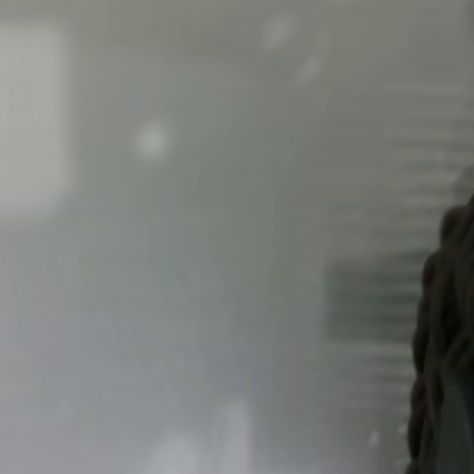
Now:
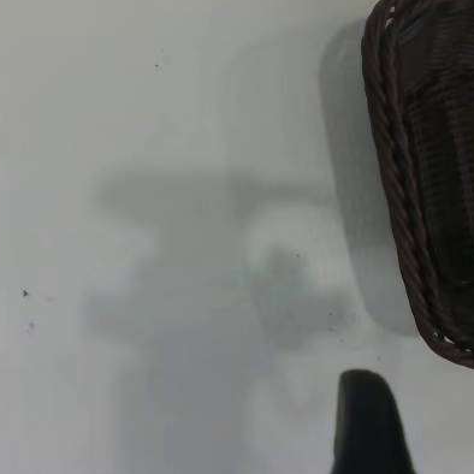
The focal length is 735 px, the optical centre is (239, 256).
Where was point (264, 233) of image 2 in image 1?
[96, 376]
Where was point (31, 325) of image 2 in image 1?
out of view
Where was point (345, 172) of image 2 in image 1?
[311, 277]
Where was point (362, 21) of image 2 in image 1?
out of view
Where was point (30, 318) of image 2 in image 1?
out of view
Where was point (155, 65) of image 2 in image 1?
out of view
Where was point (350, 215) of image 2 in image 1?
[296, 369]
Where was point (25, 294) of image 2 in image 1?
out of view
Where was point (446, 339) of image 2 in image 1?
out of view
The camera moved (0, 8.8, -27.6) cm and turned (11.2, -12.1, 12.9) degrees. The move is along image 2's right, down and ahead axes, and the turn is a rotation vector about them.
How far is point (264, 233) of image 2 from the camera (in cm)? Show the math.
In image 1: (96, 376)
Lens distortion: small
Corrected for the turn = (96, 376) rotated by (-11.2, 12.1, -12.9) degrees = (297, 540)
Disparity in y = 540 − 233 = 307 px
Pixels from centre = 540 − 256 = 284 px
Depth = (focal length × move down − pixels from centre × move ahead) / disparity = (735 × 8.8 − 284 × (-27.6)) / 307 = (6468 − (-7838.4)) / 307 = 14306.4 / 307 = 46.6 cm
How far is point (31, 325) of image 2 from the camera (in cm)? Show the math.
In image 1: out of view, so can't triangulate
Depth by eye ≈ 46.7 cm
